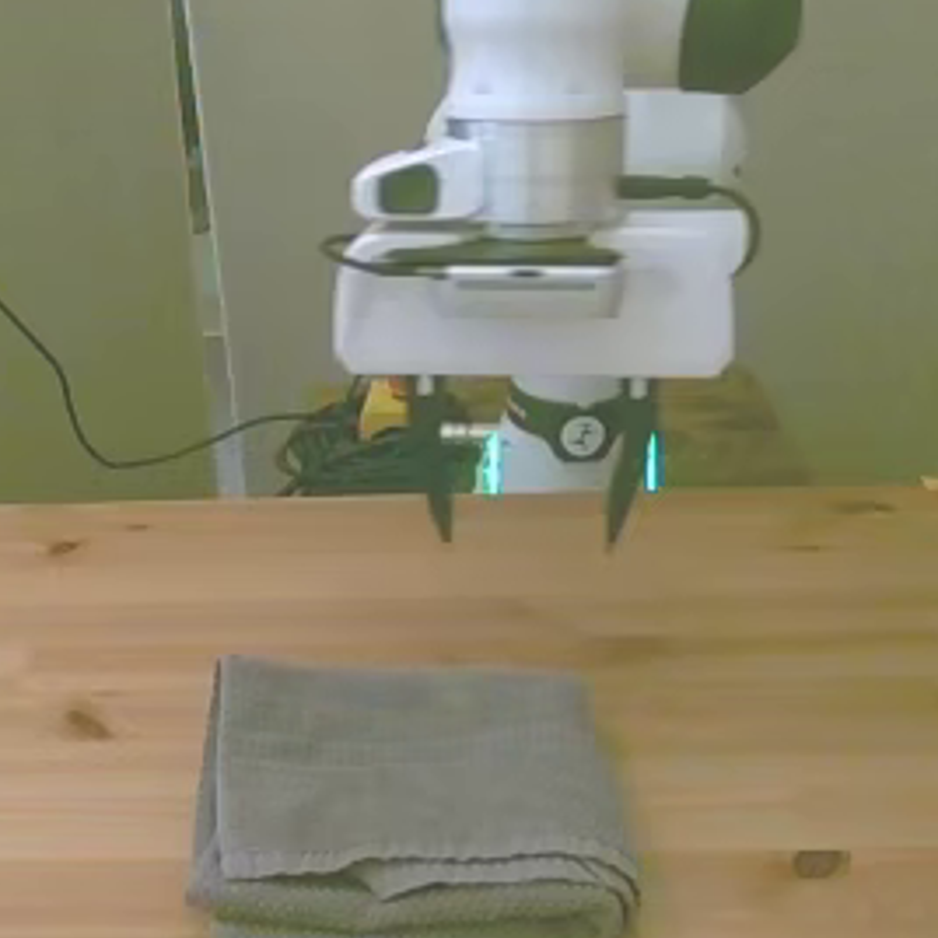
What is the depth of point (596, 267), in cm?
66.8
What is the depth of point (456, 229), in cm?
65.9
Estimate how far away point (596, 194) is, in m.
0.639
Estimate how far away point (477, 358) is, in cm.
69.1
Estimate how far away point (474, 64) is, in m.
0.625
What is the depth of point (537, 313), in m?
0.678
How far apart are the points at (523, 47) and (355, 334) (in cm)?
15.9
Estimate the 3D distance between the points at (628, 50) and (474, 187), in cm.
12.2
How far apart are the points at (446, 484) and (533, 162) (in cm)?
17.5
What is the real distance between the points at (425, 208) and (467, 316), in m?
0.060
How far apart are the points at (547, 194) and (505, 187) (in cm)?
1.9
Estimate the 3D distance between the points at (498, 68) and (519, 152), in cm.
3.7
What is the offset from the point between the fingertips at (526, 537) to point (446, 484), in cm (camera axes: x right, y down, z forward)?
-4.4, -2.7, -1.7
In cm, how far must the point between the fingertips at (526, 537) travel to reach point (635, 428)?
8.5
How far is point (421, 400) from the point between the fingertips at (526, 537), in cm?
9.6
